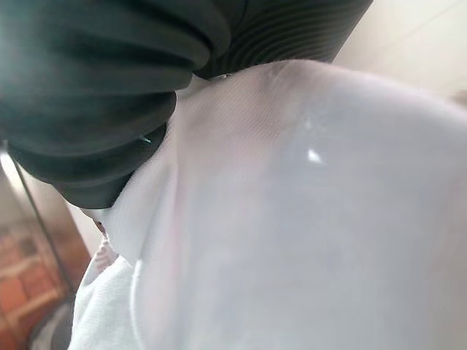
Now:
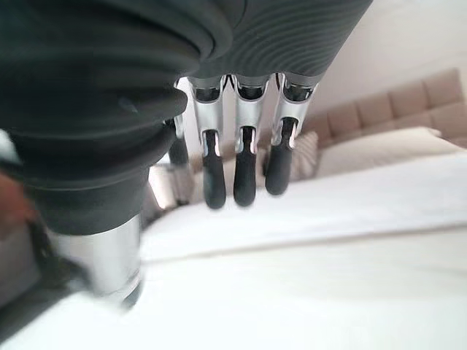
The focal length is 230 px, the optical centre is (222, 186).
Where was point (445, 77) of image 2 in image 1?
out of view
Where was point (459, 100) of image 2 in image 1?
out of view
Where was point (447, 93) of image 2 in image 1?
out of view
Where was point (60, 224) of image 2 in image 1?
on the gripper
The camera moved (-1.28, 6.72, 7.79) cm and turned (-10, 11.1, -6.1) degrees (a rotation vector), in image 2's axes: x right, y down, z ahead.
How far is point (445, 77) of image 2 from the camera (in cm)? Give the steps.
Same point in image 1: out of view, so can't triangulate
Depth by eye: about 90.1 cm
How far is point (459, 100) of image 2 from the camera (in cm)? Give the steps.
Same point in image 1: out of view, so can't triangulate
Depth by eye: about 89.9 cm
